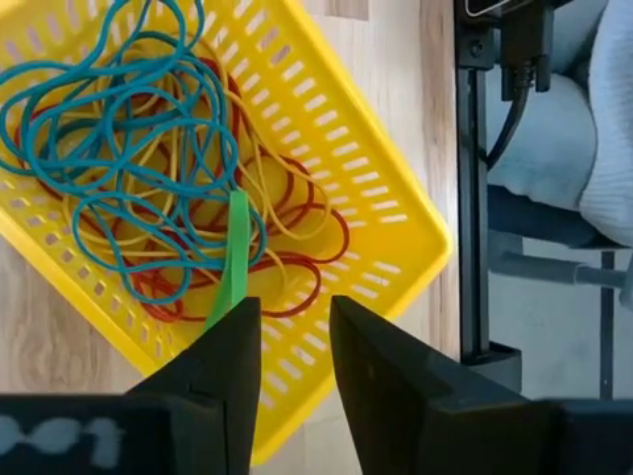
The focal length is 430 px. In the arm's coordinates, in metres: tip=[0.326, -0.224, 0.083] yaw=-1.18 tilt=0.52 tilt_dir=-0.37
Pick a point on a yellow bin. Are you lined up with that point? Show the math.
Yellow bin: at (391, 210)
Spot straight below the gripper: (220, 291)
Error right in the picture ≈ 0.059 m
Error up in the picture ≈ 0.032 m
Picture right, in the arm's axes = (cos(yaw), sin(yaw)) = (cos(-1.18), sin(-1.18)) = (0.381, -0.925)
Picture up, in the arm's axes = (-sin(yaw), cos(yaw)) = (0.925, 0.381)
Move = error right * picture right + error up * picture up = 0.059 * (0.381, -0.925) + 0.032 * (0.925, 0.381) = (0.052, -0.042) m
Goal = tip + move = (0.326, -0.224) + (0.052, -0.042) = (0.378, -0.266) m
Length of the move = sqrt(0.052^2 + (-0.042)^2) = 0.067 m
Lined up (within 0.02 m)? 0.067 >= 0.02, so no
